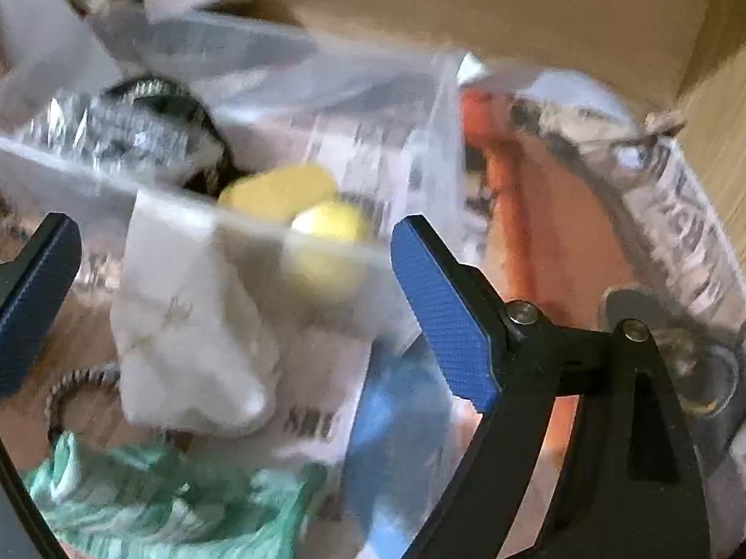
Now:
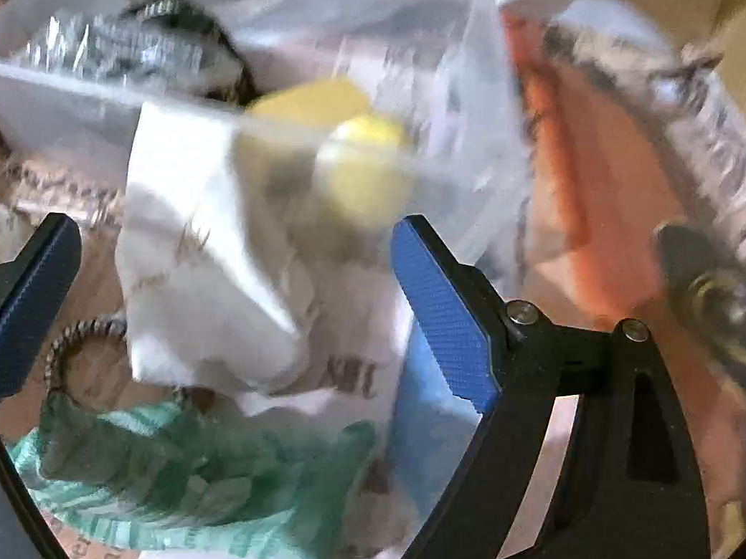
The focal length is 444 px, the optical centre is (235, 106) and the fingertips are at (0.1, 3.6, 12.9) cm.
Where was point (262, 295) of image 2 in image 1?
[236, 354]
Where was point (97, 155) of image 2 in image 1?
[92, 223]
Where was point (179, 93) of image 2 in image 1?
[168, 183]
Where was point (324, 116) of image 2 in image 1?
[293, 201]
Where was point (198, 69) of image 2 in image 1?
[184, 155]
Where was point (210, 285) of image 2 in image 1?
[192, 345]
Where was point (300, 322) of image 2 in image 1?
[266, 379]
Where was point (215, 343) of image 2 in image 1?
[195, 394]
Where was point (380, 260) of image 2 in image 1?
[338, 326]
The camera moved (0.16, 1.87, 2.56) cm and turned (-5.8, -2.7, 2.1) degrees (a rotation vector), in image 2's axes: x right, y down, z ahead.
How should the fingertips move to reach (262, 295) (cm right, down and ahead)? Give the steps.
In image 1: (236, 354)
Lens distortion: too large to triangulate
Depth by eye ≈ 12.1 cm
Right of the camera ≈ 0.8 cm
Down from the camera ≈ 5.5 cm
Offset = (right, down, depth) − fingertips = (0.8, 5.5, 12.1) − (0.1, 3.6, 12.9) = (0.7, 1.9, -0.8) cm
If I closed now, would that point be between the fingertips? maybe
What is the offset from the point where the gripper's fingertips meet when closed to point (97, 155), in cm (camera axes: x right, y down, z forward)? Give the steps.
In image 1: (92, 223)
Lens distortion: too large to triangulate
Depth by eye ≈ 19.8 cm
Right of the camera ≈ -6.4 cm
Down from the camera ≈ 2.3 cm
Offset = (right, down, depth) − fingertips = (-6.4, 2.3, 19.8) − (0.1, 3.6, 12.9) = (-6.5, -1.3, 6.9) cm
If I closed now, would that point be between the fingertips? no
